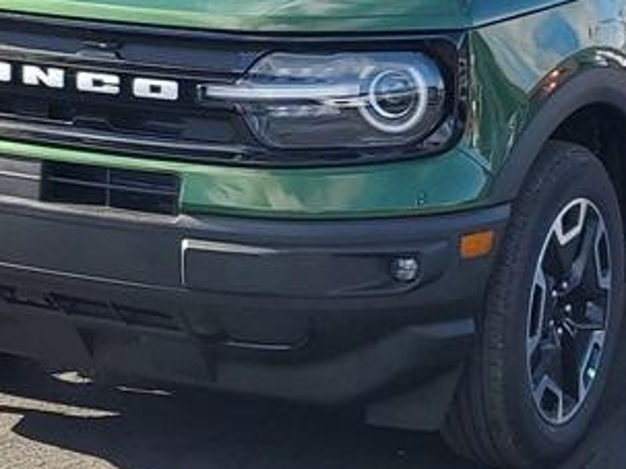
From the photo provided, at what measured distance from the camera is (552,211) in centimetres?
407

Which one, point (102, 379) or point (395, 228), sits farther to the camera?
point (102, 379)

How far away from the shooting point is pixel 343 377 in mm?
3815

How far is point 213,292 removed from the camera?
3632 mm

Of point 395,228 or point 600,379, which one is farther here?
point 600,379

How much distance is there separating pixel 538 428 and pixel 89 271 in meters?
1.23

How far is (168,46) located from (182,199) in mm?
338

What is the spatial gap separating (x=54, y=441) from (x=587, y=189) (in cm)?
154

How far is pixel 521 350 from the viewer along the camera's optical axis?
159 inches

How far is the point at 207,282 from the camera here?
3623 millimetres

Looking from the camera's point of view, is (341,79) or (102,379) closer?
(341,79)

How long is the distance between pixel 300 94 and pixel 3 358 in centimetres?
180

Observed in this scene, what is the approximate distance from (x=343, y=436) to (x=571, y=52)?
4.00 feet

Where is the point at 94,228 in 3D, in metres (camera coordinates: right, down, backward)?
(-0.48, -0.01, -3.68)

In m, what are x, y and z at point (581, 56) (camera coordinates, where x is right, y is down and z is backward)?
(0.67, -0.44, -4.16)

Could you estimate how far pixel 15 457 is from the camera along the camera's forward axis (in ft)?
14.3

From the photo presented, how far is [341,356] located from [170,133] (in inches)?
24.8

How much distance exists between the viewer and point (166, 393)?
4810mm

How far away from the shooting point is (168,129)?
3.73 m

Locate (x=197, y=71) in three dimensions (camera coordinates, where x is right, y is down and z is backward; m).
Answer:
(-0.25, -0.36, -3.65)
